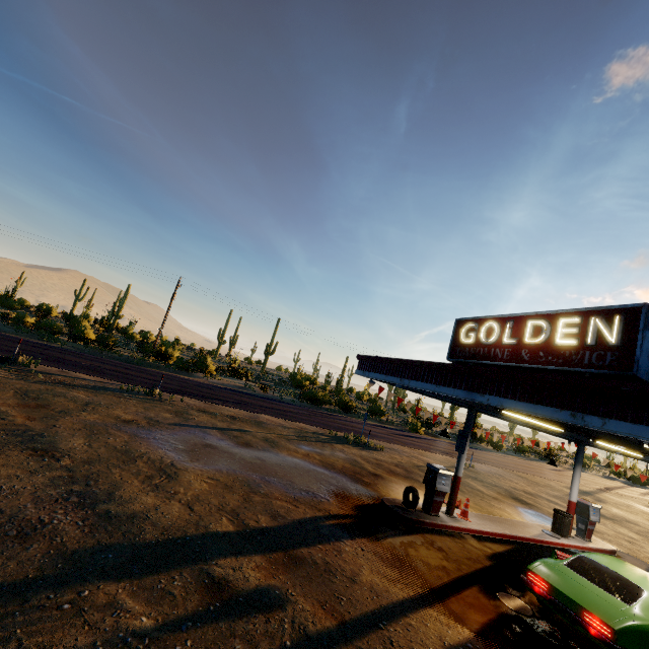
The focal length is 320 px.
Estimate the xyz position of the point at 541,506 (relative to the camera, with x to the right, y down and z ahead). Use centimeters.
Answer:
(1180, 992, 1769)

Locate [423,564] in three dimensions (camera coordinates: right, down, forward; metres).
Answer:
(2.41, 5.84, 7.90)

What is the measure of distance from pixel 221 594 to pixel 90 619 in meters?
1.71

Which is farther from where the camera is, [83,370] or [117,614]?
[83,370]

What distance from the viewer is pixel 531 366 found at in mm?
8438

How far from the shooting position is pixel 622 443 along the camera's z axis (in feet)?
29.5

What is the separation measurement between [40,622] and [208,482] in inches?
199

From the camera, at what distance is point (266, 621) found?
15.5 ft

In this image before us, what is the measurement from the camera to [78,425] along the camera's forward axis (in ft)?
33.4

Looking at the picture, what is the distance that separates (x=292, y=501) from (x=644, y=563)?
613 inches

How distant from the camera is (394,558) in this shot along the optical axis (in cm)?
773

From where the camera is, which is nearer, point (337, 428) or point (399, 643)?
point (399, 643)

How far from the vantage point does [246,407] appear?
20672 mm

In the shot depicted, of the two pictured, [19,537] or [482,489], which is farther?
[482,489]

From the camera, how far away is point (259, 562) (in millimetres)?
6004

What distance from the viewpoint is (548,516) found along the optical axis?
16.3 meters

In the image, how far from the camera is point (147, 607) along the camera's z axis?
4391mm

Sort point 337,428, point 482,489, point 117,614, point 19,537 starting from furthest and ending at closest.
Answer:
1. point 337,428
2. point 482,489
3. point 19,537
4. point 117,614

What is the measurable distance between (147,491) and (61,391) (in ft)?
28.2

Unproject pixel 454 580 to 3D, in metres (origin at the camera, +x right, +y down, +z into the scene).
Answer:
(2.99, 5.88, 7.45)

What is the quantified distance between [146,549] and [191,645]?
78.9 inches

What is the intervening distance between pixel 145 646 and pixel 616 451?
19.8 metres

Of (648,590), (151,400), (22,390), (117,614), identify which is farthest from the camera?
(151,400)
